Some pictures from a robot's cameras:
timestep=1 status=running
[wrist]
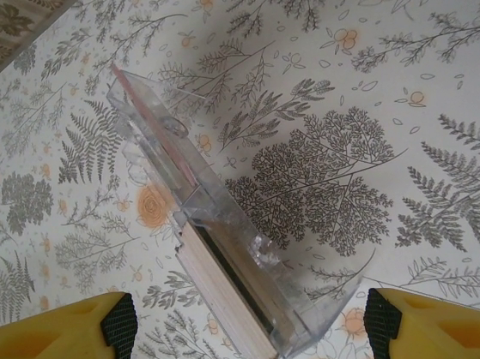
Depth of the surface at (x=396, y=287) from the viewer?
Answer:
approximately 22.6 cm
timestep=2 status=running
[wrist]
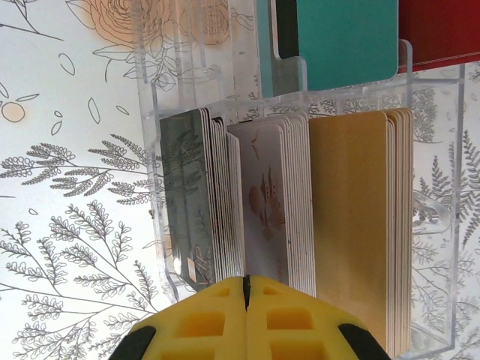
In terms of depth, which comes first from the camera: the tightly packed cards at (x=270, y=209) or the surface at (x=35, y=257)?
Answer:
the tightly packed cards at (x=270, y=209)
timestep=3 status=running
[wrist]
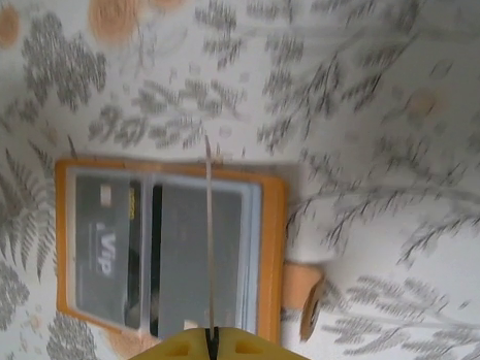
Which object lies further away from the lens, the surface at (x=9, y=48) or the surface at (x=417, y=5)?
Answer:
the surface at (x=9, y=48)
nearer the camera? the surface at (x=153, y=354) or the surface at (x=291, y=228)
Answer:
the surface at (x=153, y=354)
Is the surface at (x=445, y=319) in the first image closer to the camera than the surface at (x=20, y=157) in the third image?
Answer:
yes
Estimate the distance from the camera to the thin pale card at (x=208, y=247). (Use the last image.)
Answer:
approximately 18.4 cm
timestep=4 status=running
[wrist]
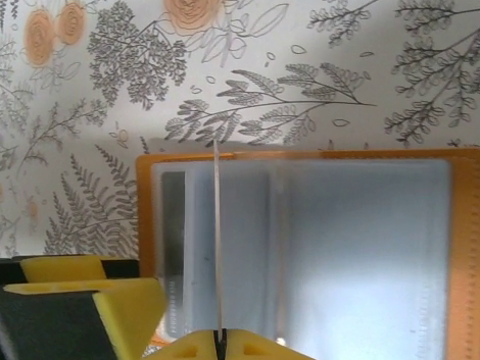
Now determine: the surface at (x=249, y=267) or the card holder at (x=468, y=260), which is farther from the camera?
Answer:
the surface at (x=249, y=267)
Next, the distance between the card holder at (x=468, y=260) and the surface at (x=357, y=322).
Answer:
approximately 4.4 cm
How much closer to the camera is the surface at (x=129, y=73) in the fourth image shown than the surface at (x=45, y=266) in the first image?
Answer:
20.6 cm
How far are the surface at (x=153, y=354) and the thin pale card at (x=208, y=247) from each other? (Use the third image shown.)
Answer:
approximately 10.9 cm
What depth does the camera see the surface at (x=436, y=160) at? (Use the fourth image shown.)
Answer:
approximately 14.4 cm
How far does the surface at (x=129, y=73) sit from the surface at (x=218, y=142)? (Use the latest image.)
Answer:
approximately 7.7 cm
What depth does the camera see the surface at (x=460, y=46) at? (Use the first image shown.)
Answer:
approximately 20.5 cm
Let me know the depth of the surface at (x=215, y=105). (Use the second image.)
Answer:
approximately 16.3 cm
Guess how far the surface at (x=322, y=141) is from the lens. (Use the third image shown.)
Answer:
approximately 18.0 cm
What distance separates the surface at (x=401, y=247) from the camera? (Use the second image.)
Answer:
approximately 9.5 cm
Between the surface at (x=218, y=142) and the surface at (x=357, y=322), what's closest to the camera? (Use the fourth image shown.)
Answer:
the surface at (x=357, y=322)
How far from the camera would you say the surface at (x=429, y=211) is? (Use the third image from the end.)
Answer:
approximately 23.4 cm
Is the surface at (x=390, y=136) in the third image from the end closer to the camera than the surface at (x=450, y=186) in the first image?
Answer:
yes
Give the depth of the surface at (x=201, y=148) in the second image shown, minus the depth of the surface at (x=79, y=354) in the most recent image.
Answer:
-2.5 cm
